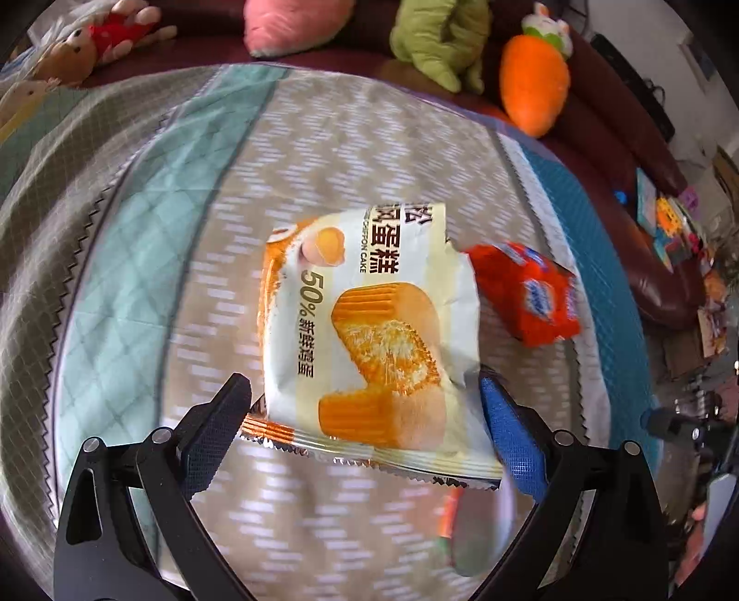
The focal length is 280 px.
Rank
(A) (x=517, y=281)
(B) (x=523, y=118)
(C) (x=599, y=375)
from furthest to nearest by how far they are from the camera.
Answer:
(B) (x=523, y=118) → (C) (x=599, y=375) → (A) (x=517, y=281)

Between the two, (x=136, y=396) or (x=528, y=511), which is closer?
(x=136, y=396)

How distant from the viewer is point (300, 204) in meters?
0.170

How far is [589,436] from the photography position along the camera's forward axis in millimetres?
163

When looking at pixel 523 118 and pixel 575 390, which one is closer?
pixel 575 390

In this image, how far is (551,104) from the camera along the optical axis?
1.708 ft

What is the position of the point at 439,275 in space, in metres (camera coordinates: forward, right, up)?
(0.104, 0.029, 0.009)

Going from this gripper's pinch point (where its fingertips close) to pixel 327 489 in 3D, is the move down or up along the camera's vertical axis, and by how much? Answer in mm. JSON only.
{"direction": "down", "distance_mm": 53}

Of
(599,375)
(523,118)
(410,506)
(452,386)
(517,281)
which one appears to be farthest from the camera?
(523,118)

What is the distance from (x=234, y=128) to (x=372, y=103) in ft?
0.493

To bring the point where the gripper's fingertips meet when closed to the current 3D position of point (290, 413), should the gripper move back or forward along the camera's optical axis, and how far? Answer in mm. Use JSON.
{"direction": "back", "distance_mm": 38}

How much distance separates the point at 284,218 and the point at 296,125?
108mm

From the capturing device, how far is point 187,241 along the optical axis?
13.9cm

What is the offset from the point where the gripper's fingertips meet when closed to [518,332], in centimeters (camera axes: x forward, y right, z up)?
(3.5, 10.2, 1.3)

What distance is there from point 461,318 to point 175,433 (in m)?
0.103

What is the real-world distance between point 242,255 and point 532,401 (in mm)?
206

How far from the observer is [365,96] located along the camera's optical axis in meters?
0.255

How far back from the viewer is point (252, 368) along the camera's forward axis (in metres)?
0.124

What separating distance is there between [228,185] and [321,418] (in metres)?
0.155

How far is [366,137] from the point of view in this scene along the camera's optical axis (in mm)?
222

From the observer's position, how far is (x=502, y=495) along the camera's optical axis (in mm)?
127

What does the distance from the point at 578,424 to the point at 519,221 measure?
19.3 centimetres

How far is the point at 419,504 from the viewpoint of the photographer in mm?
116

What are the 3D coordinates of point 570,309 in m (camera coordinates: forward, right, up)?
(0.156, 0.142, -0.007)

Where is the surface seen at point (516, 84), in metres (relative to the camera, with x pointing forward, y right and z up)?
(0.523, 0.418, 0.583)

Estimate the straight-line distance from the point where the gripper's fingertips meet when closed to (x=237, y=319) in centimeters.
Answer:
6.6
